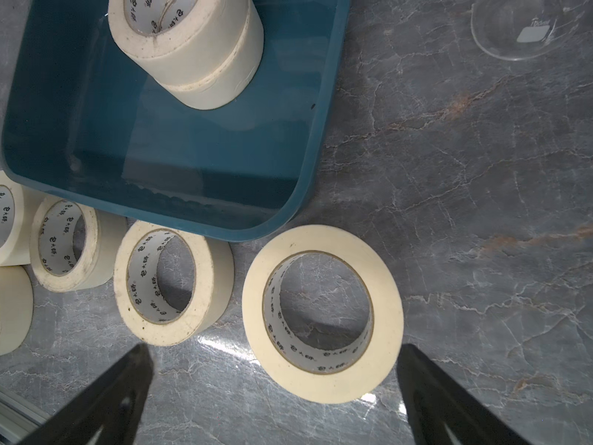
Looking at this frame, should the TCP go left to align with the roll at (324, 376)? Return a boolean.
False
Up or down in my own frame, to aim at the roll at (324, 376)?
Down.
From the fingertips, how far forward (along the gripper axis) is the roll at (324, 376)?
Approximately 0.046 metres.
